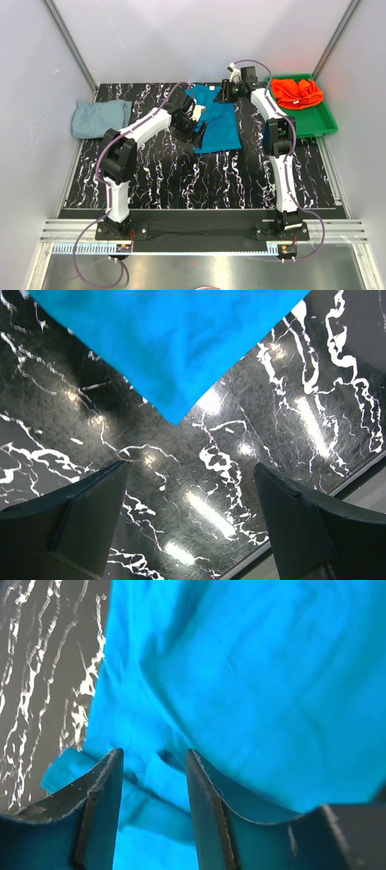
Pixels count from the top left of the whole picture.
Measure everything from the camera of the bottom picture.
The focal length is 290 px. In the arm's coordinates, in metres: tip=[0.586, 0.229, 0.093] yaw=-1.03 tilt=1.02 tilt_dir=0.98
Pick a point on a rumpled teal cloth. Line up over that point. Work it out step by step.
Rumpled teal cloth: at (250, 669)
Where the gripper would land: (209, 745)
Gap right in the picture ≈ 0.029 m
Gap up in the picture ≈ 0.050 m
Picture right, in the arm's axes = (cos(yaw), sin(yaw)) = (cos(-1.03), sin(-1.03)) = (0.515, -0.857)
Picture up, in the arm's axes = (-sin(yaw), cos(yaw)) = (0.857, 0.515)
Move = gap right × picture right + gap up × picture up = 0.029 × (0.515, -0.857) + 0.050 × (0.857, 0.515) = (0.058, 0.001) m
New position = tip + move = (0.586, 0.229) + (0.058, 0.001) = (0.644, 0.230) m
Distance to move = √(0.058² + 0.001²) = 0.058 m
Lined up already (within 0.02 m)? 0.058 ≥ 0.02, so no
